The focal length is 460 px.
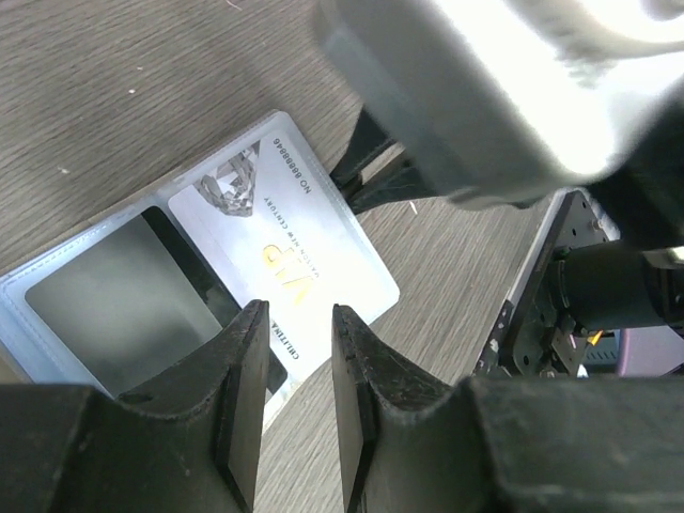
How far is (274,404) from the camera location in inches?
7.42

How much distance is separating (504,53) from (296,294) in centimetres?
15.4

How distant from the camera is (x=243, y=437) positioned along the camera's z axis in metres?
0.09

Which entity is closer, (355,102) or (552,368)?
(355,102)

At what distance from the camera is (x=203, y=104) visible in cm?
19.9

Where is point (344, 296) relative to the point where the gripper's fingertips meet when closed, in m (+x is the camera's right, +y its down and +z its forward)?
(0.015, 0.000, 0.068)

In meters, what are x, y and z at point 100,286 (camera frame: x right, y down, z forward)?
(-0.079, 0.010, 0.144)

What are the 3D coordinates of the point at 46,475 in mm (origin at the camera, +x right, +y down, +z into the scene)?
(-20, 15, 29)

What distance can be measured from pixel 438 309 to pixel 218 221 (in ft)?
0.49

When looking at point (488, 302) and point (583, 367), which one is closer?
point (488, 302)

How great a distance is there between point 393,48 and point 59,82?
0.15 m

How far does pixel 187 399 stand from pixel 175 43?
17.7 centimetres

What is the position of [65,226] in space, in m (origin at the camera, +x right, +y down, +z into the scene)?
(-0.096, -0.011, 0.152)

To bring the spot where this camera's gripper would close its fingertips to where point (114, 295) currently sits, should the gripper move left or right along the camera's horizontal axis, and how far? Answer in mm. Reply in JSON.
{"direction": "left", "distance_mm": 61}

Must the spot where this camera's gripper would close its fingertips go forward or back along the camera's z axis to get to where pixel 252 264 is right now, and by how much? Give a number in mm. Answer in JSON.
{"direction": "forward", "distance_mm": 34}

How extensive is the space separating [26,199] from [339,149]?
151mm

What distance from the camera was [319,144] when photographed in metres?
0.24

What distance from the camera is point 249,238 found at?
18.3 centimetres

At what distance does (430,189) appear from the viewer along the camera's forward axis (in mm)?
167

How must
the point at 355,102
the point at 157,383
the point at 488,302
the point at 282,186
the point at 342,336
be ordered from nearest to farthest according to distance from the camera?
1. the point at 157,383
2. the point at 342,336
3. the point at 282,186
4. the point at 355,102
5. the point at 488,302

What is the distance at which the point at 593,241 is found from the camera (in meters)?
0.41

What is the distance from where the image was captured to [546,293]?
34.0cm

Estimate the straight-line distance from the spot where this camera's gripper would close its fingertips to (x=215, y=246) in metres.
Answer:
0.05

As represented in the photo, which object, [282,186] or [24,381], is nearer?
[24,381]

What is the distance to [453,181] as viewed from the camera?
7.1 cm

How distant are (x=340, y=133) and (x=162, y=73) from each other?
0.10m

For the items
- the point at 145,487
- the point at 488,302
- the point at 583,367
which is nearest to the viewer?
the point at 145,487
